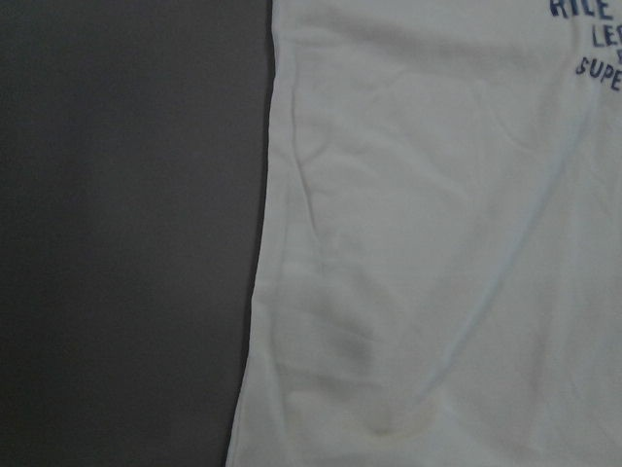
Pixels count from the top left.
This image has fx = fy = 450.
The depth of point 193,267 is 19.3 centimetres.
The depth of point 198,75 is 20.5 centimetres.
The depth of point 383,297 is 19.7 centimetres.
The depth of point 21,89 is 19.6 centimetres.
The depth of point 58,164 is 19.3 centimetres.
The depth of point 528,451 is 19.2 centimetres.
